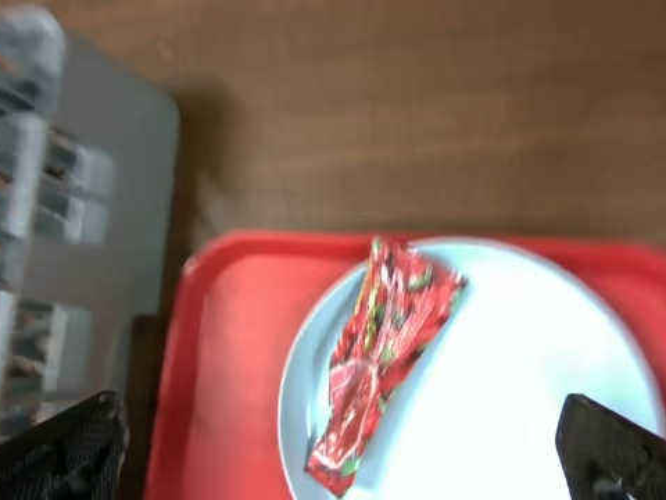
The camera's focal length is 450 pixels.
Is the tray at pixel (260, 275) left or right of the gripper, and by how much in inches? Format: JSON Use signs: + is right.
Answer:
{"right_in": -2.1}
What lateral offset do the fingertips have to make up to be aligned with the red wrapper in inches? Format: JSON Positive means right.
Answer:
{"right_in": 1.5}
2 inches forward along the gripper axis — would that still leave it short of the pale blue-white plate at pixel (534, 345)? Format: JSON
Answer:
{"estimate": true}
